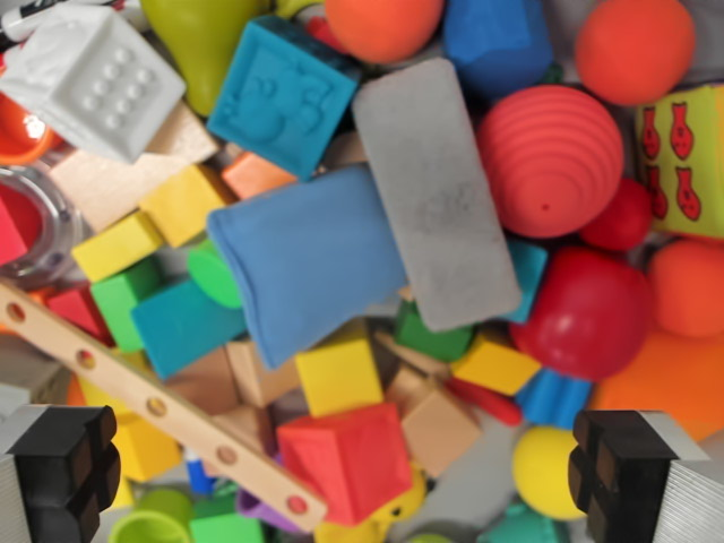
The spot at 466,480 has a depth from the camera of 40.0 centimetres.
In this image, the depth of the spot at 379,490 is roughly 33.1 centimetres.
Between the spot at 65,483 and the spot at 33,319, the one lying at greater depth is the spot at 33,319.
